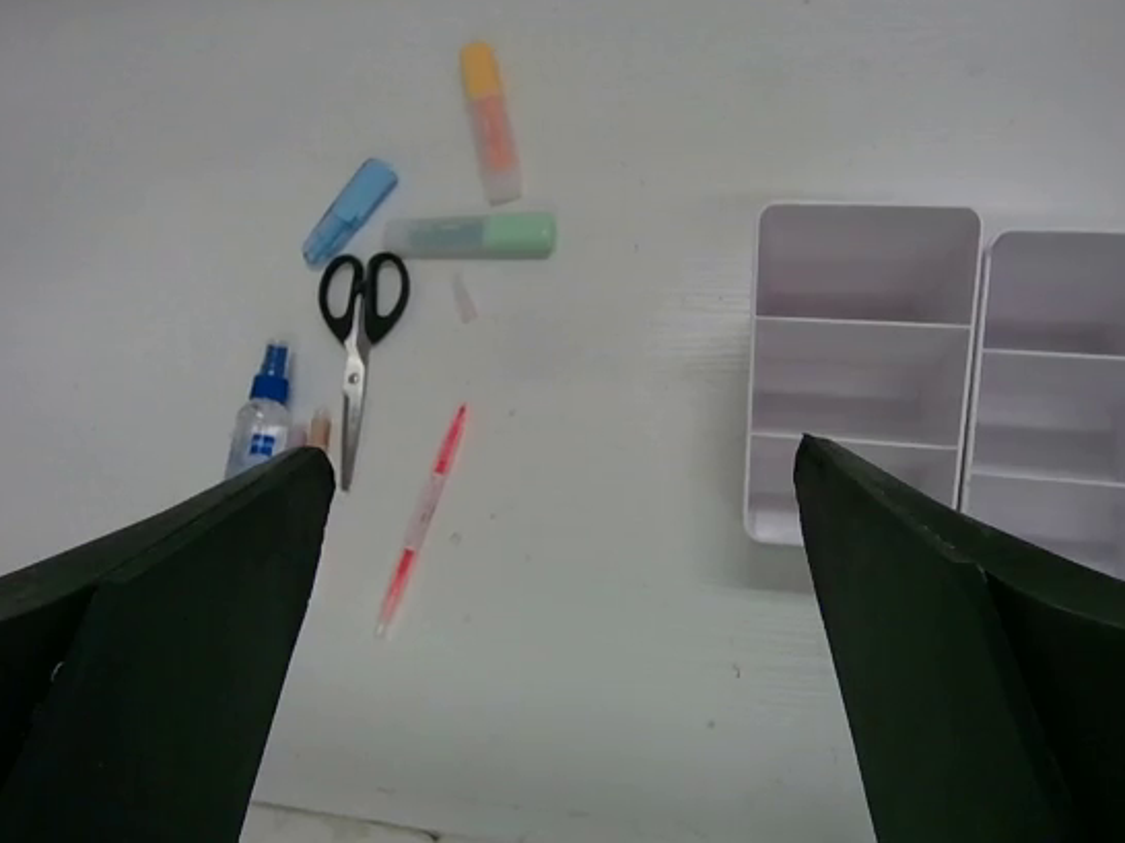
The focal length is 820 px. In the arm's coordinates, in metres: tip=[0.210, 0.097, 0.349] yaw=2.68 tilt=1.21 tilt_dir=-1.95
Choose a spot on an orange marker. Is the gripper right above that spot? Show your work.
Orange marker: at (499, 167)
Going straight down, the gripper lands at: (708, 571)
Gap right in the picture: about -0.122 m
Gap up in the picture: about 0.259 m
Picture right, in the arm's axes = (cos(yaw), sin(yaw)) = (cos(2.68), sin(2.68)) = (-0.895, 0.445)
Picture up, in the arm's axes = (-sin(yaw), cos(yaw)) = (-0.445, -0.895)
Move = gap right * picture right + gap up * picture up = -0.122 * (-0.895, 0.445) + 0.259 * (-0.445, -0.895) = (-0.006, -0.286) m
New position = tip + move = (0.210, 0.097) + (-0.006, -0.286) = (0.204, -0.189) m
Distance to move = sqrt((-0.006)^2 + (-0.286)^2) = 0.286 m
Lined up (within 0.02 m)? 0.286 >= 0.02, so no
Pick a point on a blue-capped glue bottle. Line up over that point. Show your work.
Blue-capped glue bottle: at (262, 429)
Going straight down, the gripper lands at: (708, 571)
Gap right in the picture: about -0.271 m
Gap up in the picture: about 0.089 m
Picture right, in the arm's axes = (cos(yaw), sin(yaw)) = (cos(2.68), sin(2.68)) = (-0.895, 0.445)
Picture up, in the arm's axes = (-sin(yaw), cos(yaw)) = (-0.445, -0.895)
Move = gap right * picture right + gap up * picture up = -0.271 * (-0.895, 0.445) + 0.089 * (-0.445, -0.895) = (0.203, -0.200) m
New position = tip + move = (0.210, 0.097) + (0.203, -0.200) = (0.413, -0.103) m
Distance to move = sqrt(0.203^2 + (-0.200)^2) = 0.285 m
Lined up before the move (within 0.02 m)? 0.285 >= 0.02, so no
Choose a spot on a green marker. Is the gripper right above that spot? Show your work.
Green marker: at (524, 233)
Going straight down, the gripper lands at: (708, 571)
Gap right in the picture: about -0.103 m
Gap up in the picture: about 0.208 m
Picture right, in the arm's axes = (cos(yaw), sin(yaw)) = (cos(2.68), sin(2.68)) = (-0.895, 0.445)
Picture up, in the arm's axes = (-sin(yaw), cos(yaw)) = (-0.445, -0.895)
Move = gap right * picture right + gap up * picture up = -0.103 * (-0.895, 0.445) + 0.208 * (-0.445, -0.895) = (0.000, -0.232) m
New position = tip + move = (0.210, 0.097) + (0.000, -0.232) = (0.210, -0.135) m
Distance to move = sqrt(0.000^2 + (-0.232)^2) = 0.232 m
Lined up (within 0.02 m)? 0.232 >= 0.02, so no
